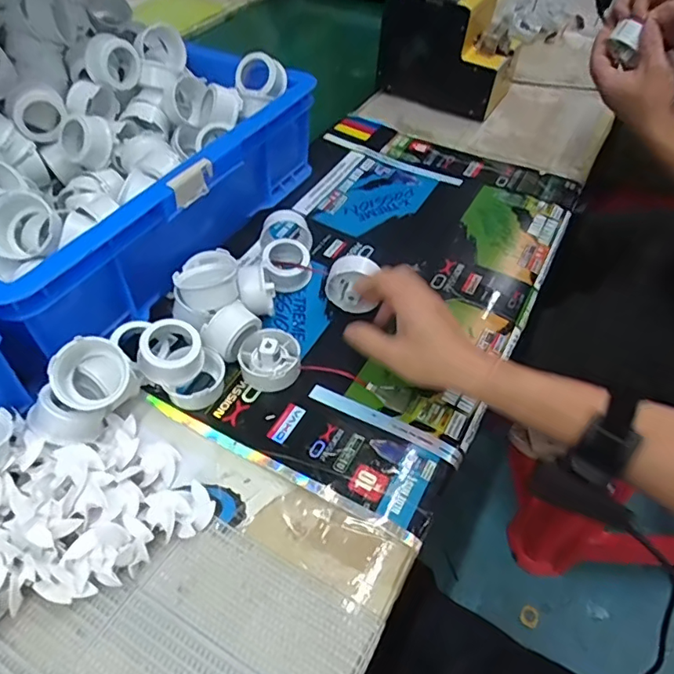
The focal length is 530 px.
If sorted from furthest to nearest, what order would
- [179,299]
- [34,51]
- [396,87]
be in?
1. [396,87]
2. [34,51]
3. [179,299]

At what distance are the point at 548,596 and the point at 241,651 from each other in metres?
0.91

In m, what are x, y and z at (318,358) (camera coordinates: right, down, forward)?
(-0.018, 0.021, 0.524)

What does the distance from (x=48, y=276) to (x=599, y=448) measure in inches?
16.54

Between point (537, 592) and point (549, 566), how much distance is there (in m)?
0.06

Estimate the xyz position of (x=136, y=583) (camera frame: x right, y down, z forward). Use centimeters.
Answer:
(-13.7, 16.9, 36.4)

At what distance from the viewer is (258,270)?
1.610ft

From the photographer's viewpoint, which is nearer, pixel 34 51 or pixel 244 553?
pixel 244 553

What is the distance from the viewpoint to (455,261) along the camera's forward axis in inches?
22.76

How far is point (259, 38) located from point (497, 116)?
2.240 feet

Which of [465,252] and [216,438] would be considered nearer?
[216,438]

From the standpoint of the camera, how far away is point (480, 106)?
0.77 m

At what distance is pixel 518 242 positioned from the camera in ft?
1.97

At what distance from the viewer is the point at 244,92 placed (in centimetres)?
57.8

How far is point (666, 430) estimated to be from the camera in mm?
351

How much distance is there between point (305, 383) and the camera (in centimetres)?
47.6

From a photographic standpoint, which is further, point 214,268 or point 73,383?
point 214,268

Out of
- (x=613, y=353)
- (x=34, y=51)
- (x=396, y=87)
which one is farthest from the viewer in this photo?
(x=396, y=87)

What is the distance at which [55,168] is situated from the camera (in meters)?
0.56

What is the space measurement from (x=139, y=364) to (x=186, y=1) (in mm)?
983

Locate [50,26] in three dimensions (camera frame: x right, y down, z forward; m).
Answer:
(-0.287, -0.311, 0.533)

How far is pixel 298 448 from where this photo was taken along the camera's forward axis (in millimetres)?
435

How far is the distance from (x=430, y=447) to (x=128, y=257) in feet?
1.21
